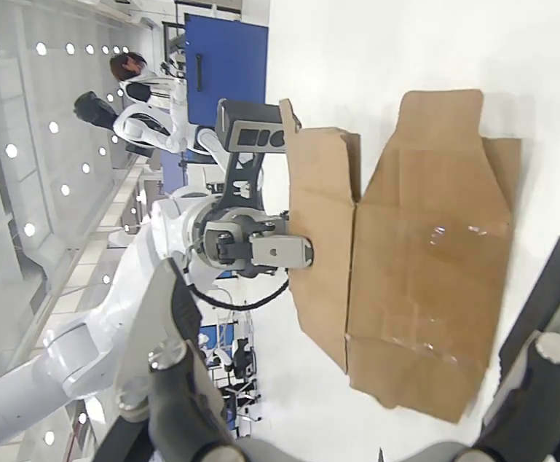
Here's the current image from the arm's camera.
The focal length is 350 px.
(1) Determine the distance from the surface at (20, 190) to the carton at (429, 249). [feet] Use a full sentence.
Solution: As the crow flies, the surface at (20, 190) to the carton at (429, 249) is 21.7 feet.
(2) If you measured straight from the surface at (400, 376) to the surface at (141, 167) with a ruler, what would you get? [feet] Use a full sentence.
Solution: In the real scene, the surface at (400, 376) and the surface at (141, 167) are separated by 21.2 feet, point to point.
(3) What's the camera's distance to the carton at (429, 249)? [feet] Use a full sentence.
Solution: Seen from the camera, the carton at (429, 249) lies at a depth of 0.5 feet.
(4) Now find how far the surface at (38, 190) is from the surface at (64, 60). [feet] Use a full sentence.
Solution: The estimated distance from the surface at (38, 190) to the surface at (64, 60) is 6.9 feet.
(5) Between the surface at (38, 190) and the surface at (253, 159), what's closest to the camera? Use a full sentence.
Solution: Weighing the surface at (38, 190) against the surface at (253, 159) for camera distance, the nearer is the surface at (253, 159).
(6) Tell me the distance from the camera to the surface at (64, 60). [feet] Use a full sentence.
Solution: Measured from the camera, the surface at (64, 60) is 20.0 feet away.
